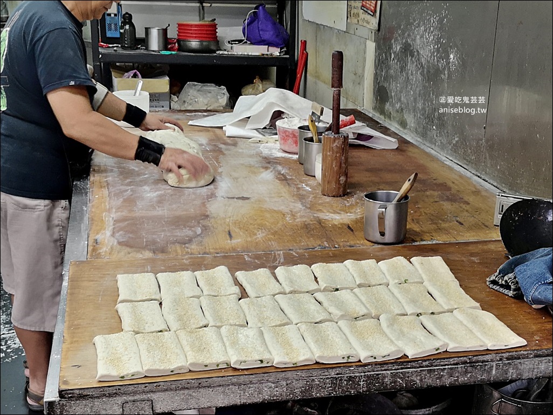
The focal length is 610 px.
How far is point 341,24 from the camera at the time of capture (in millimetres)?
4145

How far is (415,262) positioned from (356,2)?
2638mm

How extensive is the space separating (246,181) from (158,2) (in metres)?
4.18

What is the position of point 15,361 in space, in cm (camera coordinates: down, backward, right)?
(72, -284, -122)

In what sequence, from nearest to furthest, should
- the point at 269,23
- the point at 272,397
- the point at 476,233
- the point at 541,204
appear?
the point at 272,397, the point at 541,204, the point at 476,233, the point at 269,23

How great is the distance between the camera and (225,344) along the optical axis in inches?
46.0

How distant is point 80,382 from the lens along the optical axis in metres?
1.04

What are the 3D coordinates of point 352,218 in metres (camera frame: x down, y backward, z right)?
(0.03, -1.88, 0.23)

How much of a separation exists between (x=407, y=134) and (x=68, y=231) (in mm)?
1809

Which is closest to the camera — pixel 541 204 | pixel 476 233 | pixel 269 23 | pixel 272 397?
pixel 272 397

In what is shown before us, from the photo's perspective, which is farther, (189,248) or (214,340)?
(189,248)

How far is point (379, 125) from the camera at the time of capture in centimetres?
323

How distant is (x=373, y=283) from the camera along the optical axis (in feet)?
4.72

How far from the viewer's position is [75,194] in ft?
6.83

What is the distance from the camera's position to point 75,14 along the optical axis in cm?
200

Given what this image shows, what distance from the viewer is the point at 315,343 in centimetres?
117

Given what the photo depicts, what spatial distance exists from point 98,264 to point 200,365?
0.52m

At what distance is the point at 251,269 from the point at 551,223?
73 cm

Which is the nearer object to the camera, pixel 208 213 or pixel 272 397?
pixel 272 397

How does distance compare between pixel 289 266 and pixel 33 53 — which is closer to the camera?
pixel 289 266

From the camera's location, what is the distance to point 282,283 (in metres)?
1.41

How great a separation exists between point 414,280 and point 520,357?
13.4 inches

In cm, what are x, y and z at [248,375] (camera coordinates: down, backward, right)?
(30, -109, -5)
